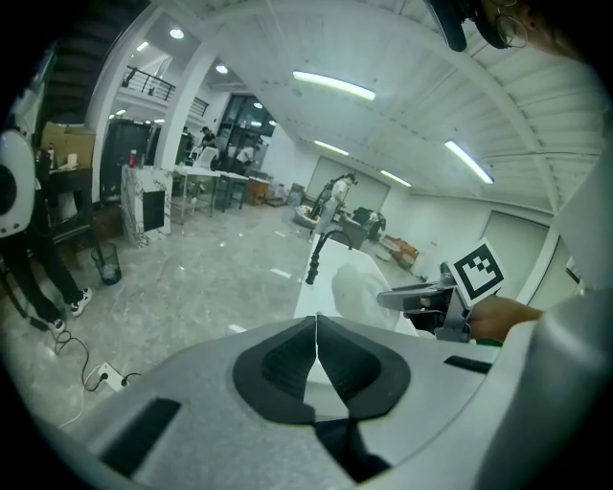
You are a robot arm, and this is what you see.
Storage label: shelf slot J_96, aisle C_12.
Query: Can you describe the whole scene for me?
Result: A wide, round-edged view shows a bright indoor space with a shiny tiled floor, a white ceiling and long strip lights. A gripper with dark jaws fills the bottom, and a white surface lies just beyond it. Several people, some tables and assorted equipment can be seen further back.
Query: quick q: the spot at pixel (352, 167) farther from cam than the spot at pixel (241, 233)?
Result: yes
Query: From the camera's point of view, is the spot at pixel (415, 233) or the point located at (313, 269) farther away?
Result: the spot at pixel (415, 233)
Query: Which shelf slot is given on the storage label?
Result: The shelf slot is J_96.
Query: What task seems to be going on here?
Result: Someone seems to be using grippers at a white work surface, but the exact task isn't clear.
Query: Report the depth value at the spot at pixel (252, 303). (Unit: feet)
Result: 3.8 ft
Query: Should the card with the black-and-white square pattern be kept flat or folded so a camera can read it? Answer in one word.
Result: Flat
